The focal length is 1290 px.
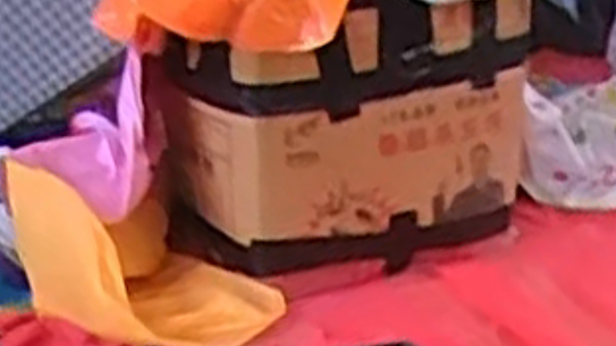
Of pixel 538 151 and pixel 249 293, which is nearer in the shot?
pixel 249 293

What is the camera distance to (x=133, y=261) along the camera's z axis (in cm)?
164.8

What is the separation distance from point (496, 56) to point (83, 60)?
23.12 inches

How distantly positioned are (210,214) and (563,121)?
0.64 m

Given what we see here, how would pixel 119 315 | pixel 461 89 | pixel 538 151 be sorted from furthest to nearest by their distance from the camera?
pixel 538 151, pixel 461 89, pixel 119 315

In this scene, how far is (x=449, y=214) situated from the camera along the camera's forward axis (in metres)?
1.76

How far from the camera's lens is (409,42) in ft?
5.44

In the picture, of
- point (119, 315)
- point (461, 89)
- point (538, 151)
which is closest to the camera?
point (119, 315)

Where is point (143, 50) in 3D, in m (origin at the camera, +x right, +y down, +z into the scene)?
(-0.203, -0.150, 1.587)

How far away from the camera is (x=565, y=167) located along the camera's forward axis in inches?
77.93

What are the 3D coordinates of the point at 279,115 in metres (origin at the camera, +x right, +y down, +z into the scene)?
(-0.035, -0.069, 1.563)

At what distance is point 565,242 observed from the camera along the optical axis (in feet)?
6.03

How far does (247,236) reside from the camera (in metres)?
1.68

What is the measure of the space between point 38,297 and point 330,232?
15.68 inches

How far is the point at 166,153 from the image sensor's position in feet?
5.36

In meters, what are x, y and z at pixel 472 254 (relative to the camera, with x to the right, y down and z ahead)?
(0.225, 0.111, 1.775)

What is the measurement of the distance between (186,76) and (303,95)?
146 mm

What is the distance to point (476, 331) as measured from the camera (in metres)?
1.57

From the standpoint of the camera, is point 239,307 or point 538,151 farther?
point 538,151

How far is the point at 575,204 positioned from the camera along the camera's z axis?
194.5 centimetres

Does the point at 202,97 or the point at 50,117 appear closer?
the point at 202,97

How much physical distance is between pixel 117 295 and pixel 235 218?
0.21 metres

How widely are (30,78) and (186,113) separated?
12.04 inches
